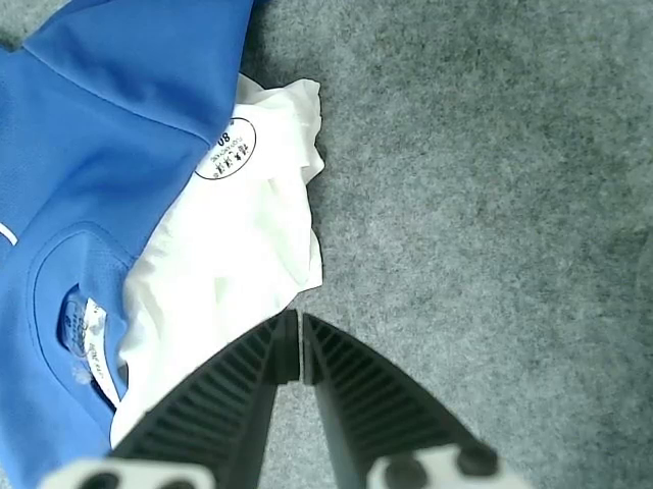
Q1. Are the camera and point (x=275, y=269) separated by more than 440 millimetres?
A1. No

Q2. What's the distance from my viewpoint to point (x=481, y=330)? Use millimeters. A rough figure will do. Say it as you would aloud.
A2. Two hundred thirty-eight millimetres

Q3. Please verify whether the lens is less than 100 millimetres from point (x=442, y=317).
A3. No

